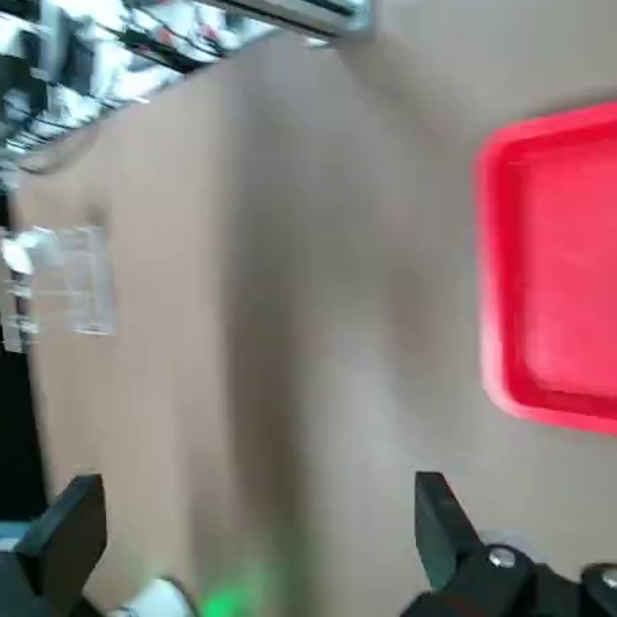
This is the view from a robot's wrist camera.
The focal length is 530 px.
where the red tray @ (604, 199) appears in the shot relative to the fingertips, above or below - Above.
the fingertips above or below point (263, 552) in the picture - Above.
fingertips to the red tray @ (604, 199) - 0.27 m to the right, 0.10 m up, 0.29 m forward.
